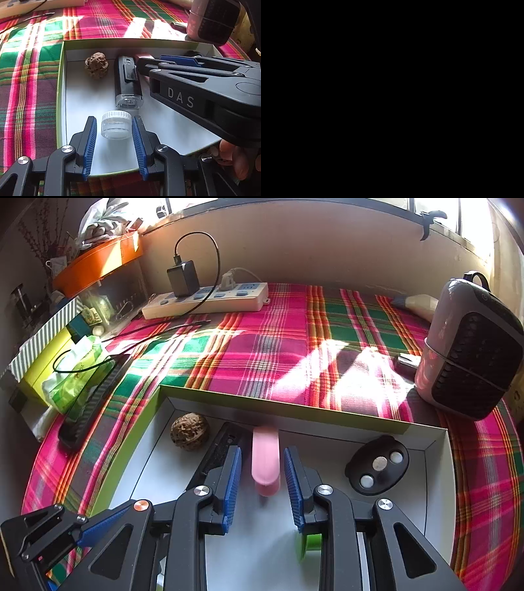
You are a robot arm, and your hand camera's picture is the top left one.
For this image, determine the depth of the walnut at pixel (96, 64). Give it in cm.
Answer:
15.7 cm, roughly.
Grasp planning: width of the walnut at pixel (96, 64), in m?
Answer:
0.025 m wide.
